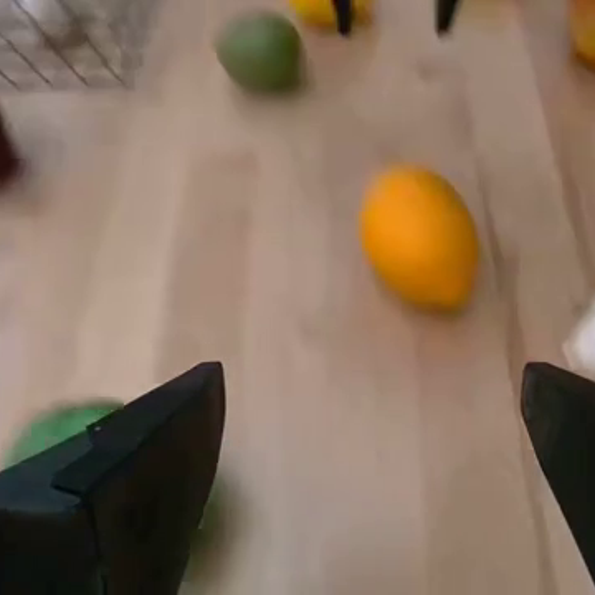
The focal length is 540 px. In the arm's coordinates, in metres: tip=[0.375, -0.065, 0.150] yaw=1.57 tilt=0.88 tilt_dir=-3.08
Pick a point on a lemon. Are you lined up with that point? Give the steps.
Lemon: pixel (415, 220)
Where the gripper would land if lowered vertically: (376, 519)
Error right in the image ≈ 0.025 m
Error up in the image ≈ 0.126 m
Image right, in the arm's axes = (cos(yaw), sin(yaw)) = (cos(1.57), sin(1.57)) = (0.001, 1.000)
Image up, in the arm's axes = (-sin(yaw), cos(yaw)) = (-1.000, 0.001)
Move = error right × image right + error up × image up = 0.025 × (0.001, 1.000) + 0.126 × (-1.000, 0.001) = (-0.126, 0.025) m
Goal = tip + move = (0.375, -0.065) + (-0.126, 0.025) = (0.249, -0.040) m
Length of the move = √((-0.126)² + 0.025²) = 0.128 m
Lined up (within 0.02 m)? 0.128 ≥ 0.02, so no
